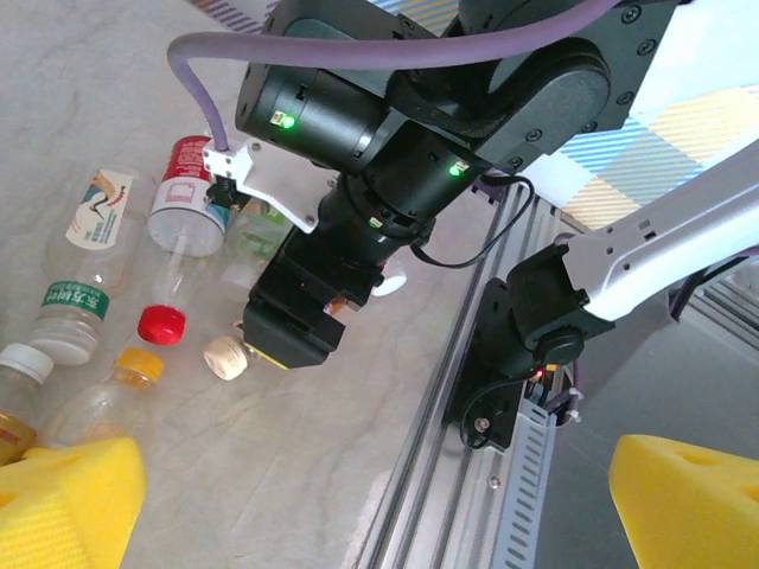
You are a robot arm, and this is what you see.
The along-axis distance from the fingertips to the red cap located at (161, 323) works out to 22.5 cm.
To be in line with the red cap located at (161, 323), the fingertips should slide 15.4 cm to the left.
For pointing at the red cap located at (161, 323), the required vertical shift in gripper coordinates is down.
